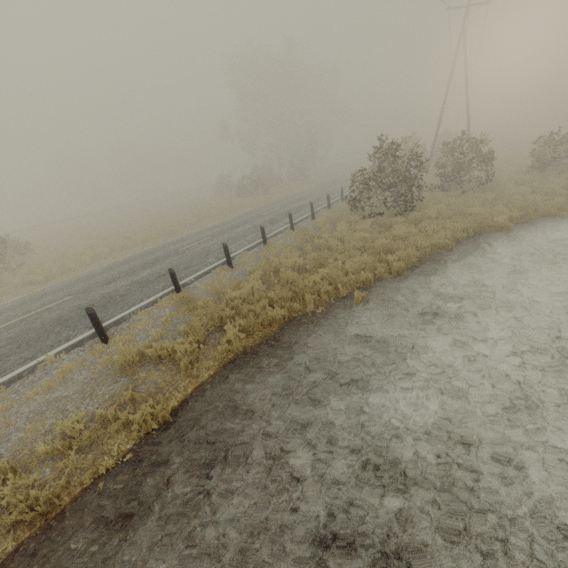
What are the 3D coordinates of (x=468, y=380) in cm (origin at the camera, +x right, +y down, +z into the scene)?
(320, 167, 493)

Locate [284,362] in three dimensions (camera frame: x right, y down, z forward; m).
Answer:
(0.01, 1.66, 6.01)

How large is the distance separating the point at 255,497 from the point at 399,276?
708 cm

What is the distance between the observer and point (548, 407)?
426cm

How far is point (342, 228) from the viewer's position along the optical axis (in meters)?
13.0

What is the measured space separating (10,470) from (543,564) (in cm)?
685

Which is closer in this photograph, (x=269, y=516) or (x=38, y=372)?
(x=269, y=516)

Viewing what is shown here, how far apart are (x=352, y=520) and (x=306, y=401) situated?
1.86m

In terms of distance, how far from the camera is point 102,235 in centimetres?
2452

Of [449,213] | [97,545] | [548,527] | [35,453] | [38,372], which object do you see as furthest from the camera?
[449,213]

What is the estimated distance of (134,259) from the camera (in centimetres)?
1445

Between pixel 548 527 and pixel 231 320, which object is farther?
pixel 231 320

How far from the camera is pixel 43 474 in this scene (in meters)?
4.31

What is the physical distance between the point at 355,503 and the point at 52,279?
17.2 m

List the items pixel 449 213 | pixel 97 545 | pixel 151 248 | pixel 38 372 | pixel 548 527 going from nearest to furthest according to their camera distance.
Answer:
pixel 548 527
pixel 97 545
pixel 38 372
pixel 449 213
pixel 151 248

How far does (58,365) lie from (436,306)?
927cm

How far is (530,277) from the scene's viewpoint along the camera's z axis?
25.1ft

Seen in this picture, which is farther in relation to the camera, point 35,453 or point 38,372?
point 38,372

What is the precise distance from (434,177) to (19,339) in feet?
86.5

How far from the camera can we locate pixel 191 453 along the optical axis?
4434 mm

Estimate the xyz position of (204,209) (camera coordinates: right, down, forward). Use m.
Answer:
(-7.98, -7.44, 28.53)
